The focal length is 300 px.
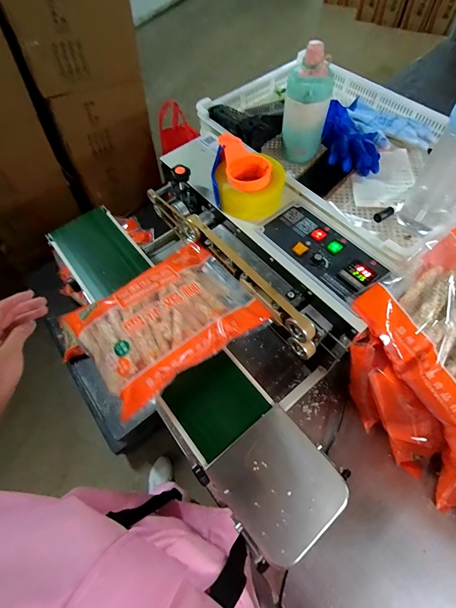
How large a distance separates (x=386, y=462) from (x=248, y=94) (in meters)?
0.889

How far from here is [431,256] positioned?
46.5 centimetres

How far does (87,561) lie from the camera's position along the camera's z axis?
0.220 meters

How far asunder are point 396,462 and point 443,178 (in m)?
0.506

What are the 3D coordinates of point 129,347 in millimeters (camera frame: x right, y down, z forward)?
(-158, 70, 486)

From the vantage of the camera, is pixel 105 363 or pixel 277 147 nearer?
pixel 105 363

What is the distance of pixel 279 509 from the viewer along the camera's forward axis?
432mm

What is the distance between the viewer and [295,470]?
1.488 feet

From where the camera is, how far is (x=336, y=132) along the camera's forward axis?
65.1cm

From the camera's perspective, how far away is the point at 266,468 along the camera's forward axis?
45.5cm

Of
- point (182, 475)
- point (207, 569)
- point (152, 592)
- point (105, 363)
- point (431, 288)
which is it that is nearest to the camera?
point (152, 592)

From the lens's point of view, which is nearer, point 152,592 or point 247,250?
point 152,592

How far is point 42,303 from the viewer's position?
0.461 m

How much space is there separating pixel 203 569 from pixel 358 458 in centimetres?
37.4

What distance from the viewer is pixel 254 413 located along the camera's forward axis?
494 mm

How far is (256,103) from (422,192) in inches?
19.62

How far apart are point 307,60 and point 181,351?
55.7 centimetres

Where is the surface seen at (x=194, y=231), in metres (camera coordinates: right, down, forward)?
(-0.066, -0.143, 0.603)

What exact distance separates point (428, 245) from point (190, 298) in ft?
1.267

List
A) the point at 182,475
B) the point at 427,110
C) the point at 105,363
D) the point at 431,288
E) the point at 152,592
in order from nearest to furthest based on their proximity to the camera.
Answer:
the point at 152,592 → the point at 431,288 → the point at 105,363 → the point at 427,110 → the point at 182,475

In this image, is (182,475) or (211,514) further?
(182,475)

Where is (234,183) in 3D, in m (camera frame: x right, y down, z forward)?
(0.012, -0.218, 0.547)

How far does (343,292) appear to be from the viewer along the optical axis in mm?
471
